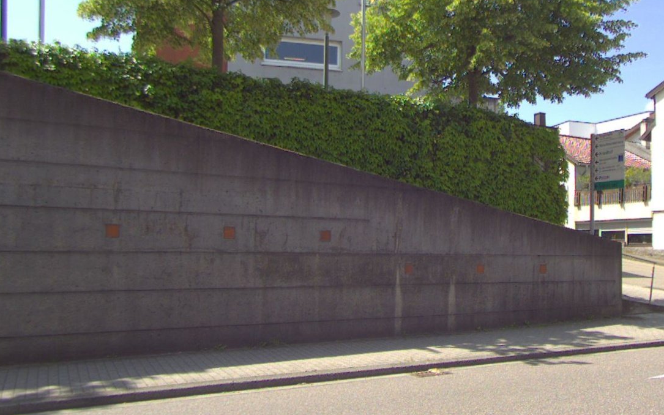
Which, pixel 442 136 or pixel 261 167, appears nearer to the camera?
pixel 261 167

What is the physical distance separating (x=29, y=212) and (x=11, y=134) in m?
0.91

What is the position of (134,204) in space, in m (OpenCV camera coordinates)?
(-2.55, -0.03, 8.13)

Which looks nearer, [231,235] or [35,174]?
[35,174]

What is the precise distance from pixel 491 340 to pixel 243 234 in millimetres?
3938

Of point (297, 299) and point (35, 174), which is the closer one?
point (35, 174)

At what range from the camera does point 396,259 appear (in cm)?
981

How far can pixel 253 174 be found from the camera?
8.74 m

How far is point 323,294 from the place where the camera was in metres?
9.16

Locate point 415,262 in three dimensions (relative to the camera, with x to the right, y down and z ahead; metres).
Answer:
(1.40, 0.87, 9.90)

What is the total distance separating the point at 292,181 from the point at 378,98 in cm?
402

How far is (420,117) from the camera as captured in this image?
41.2 ft

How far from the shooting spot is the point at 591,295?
38.4 feet

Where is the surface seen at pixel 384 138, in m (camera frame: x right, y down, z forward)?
(1.09, -1.36, 12.29)

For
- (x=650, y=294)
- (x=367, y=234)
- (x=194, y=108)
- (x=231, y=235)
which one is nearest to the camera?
(x=231, y=235)

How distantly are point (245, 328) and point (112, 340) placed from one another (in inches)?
67.6

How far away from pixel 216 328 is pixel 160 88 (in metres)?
4.42

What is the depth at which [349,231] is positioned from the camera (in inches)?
370

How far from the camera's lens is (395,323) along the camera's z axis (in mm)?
9664

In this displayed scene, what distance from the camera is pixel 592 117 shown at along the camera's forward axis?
62.5 metres

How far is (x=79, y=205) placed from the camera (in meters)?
7.80

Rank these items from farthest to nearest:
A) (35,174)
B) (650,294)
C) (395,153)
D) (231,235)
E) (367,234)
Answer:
(650,294)
(395,153)
(367,234)
(231,235)
(35,174)

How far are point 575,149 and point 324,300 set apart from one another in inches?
1154
